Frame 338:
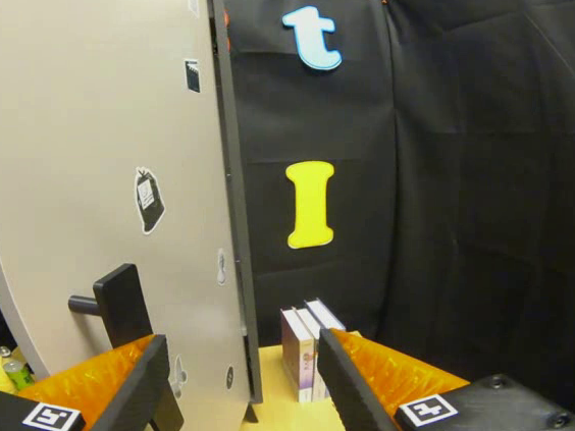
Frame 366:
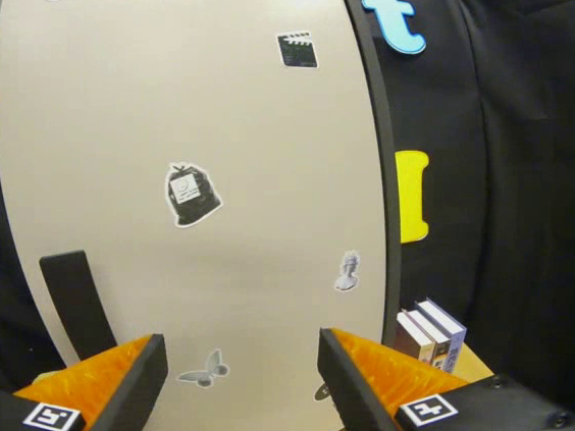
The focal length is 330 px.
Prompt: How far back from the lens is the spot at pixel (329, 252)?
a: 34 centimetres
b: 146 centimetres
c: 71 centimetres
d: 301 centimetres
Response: a: 34 centimetres

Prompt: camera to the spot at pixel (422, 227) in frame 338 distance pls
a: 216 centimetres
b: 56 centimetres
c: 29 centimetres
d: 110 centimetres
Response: d: 110 centimetres

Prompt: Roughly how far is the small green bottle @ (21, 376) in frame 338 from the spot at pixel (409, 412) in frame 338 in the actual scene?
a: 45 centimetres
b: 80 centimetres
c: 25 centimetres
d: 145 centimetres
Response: b: 80 centimetres

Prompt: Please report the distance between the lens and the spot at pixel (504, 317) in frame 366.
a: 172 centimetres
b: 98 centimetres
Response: b: 98 centimetres

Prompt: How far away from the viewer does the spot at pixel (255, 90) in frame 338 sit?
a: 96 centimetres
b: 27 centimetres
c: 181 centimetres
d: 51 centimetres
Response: a: 96 centimetres

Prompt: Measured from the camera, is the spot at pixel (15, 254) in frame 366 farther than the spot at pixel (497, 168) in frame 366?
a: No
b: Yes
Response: a: No

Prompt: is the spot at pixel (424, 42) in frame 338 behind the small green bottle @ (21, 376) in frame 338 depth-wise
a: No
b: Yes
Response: b: Yes

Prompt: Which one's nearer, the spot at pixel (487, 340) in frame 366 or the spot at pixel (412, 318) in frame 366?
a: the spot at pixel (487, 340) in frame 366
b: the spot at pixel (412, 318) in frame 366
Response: b: the spot at pixel (412, 318) in frame 366

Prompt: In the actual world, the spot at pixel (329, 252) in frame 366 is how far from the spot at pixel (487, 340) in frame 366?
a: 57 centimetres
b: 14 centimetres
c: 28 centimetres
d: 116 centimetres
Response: d: 116 centimetres

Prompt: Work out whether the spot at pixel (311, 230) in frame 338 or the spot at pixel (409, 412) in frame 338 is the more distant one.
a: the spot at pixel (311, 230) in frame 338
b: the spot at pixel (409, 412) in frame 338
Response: a: the spot at pixel (311, 230) in frame 338

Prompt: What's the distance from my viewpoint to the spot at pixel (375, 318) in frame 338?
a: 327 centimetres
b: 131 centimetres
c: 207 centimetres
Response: b: 131 centimetres

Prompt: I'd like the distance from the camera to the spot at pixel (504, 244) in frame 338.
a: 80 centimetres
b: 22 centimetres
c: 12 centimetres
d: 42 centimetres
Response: a: 80 centimetres

